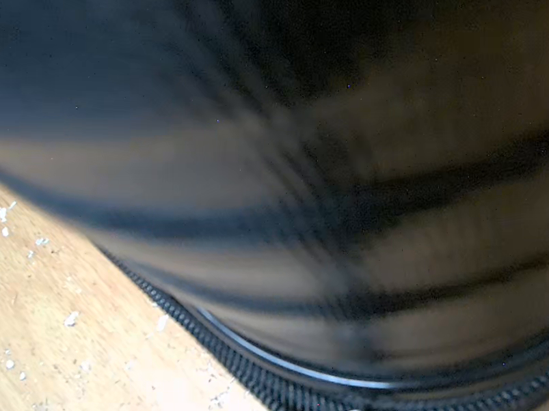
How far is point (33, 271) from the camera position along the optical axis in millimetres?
287

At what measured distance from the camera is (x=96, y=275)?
268 mm

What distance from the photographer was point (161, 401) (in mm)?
218

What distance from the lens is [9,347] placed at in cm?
26.6

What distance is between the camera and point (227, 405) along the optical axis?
8.05 inches

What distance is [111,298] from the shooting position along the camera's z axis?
0.257 m

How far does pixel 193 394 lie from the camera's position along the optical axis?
21.3cm

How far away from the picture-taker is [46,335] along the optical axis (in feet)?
0.856
